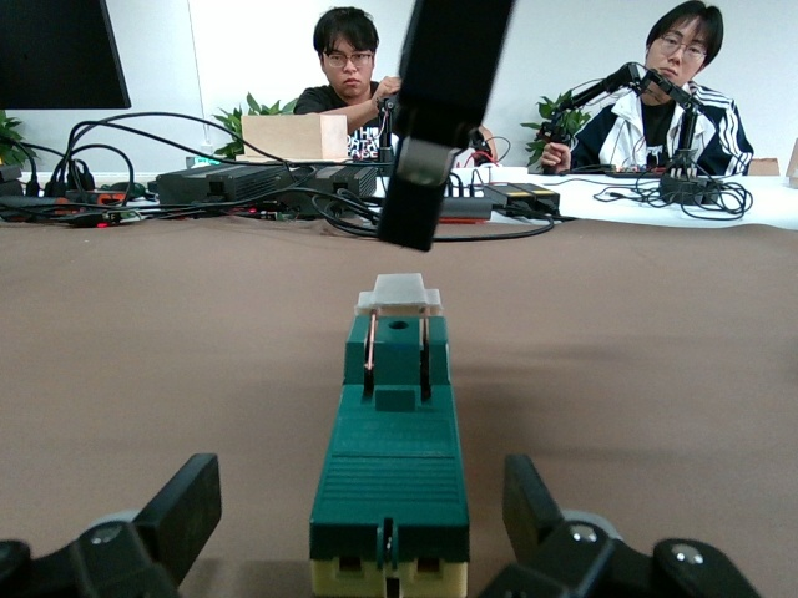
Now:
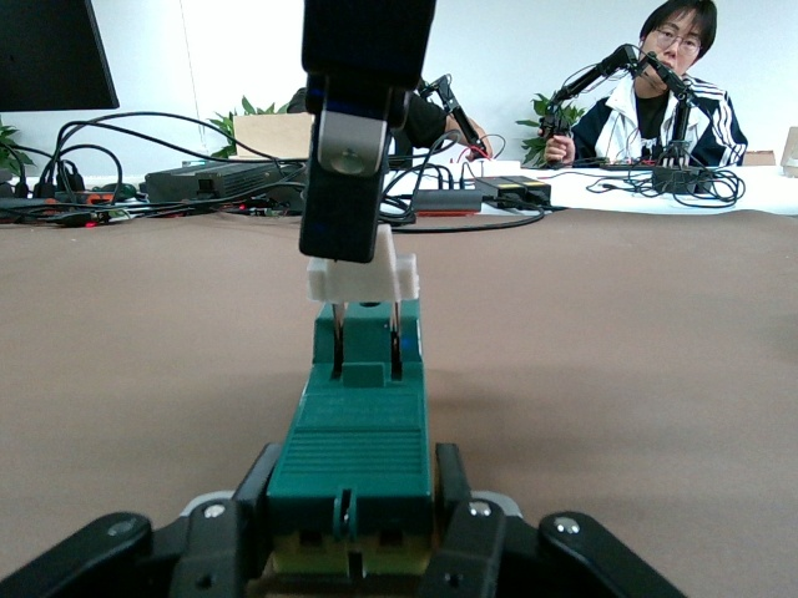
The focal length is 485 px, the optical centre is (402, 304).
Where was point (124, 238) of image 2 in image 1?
[136, 240]
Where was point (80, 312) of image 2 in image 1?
[99, 318]
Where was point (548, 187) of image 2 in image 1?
[556, 196]
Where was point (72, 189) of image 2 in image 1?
[84, 189]
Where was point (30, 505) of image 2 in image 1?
[67, 520]
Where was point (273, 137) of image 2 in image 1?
[281, 138]
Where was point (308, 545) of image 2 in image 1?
[346, 570]
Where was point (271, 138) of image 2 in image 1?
[279, 139]
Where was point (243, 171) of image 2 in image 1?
[254, 173]
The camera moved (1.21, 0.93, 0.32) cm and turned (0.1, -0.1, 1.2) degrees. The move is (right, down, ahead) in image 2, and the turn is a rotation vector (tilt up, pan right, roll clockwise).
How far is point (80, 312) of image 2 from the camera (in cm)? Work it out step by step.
Same point in image 1: (99, 318)
Lens distortion: small
With the camera's turn undone = (99, 318) rotated by (-0.1, 0.1, -1.2) degrees = (101, 325)
Disparity in x = 101 − 80 = 21 px
Pixels from centre = 101 − 402 = -301 px
Depth = (focal length × move right − pixels from centre × move ahead) / disparity = (485 × 1.21 − (-301) × 0.32) / 21 = (586.85 − (-96.32)) / 21 = 683.17 / 21 = 32.5 cm
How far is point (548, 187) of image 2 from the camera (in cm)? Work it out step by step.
Same point in image 1: (556, 196)
Lens distortion: small
With the camera's turn undone = (556, 196) rotated by (-0.1, 0.1, -1.2) degrees = (555, 194)
Disparity in x = 555 − 548 = 7 px, too small to triangulate
Depth by eye ≈ 73.4 cm
